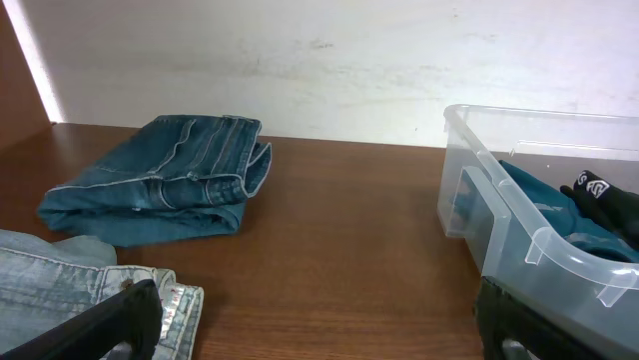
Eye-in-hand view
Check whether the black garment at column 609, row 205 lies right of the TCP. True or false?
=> True
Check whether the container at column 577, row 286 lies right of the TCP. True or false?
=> True
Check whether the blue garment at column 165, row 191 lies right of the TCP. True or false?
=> False
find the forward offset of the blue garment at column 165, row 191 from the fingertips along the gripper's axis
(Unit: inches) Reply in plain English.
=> The approach-axis offset between the TCP and the blue garment at column 165, row 191 is 9.3in.
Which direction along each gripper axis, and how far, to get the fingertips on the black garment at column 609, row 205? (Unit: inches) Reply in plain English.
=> In the gripper's frame, the offset from the fingertips to the black garment at column 609, row 205 is 11.6in right, 3.7in down and 8.3in forward.
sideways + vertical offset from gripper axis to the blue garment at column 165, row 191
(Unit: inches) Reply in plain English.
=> The in-plane displacement from the gripper axis to the blue garment at column 165, row 191 amounts to 6.6in left and 3.6in down.
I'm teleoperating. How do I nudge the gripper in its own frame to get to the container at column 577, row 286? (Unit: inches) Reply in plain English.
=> Using the gripper's own axes, the move from the fingertips to the container at column 577, row 286 is 5.6in right, 2.3in down and 2.5in forward.
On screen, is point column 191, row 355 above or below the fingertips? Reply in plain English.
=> Point column 191, row 355 appears below the fingertips in the shot.
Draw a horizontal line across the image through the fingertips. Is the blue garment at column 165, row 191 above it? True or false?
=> True.
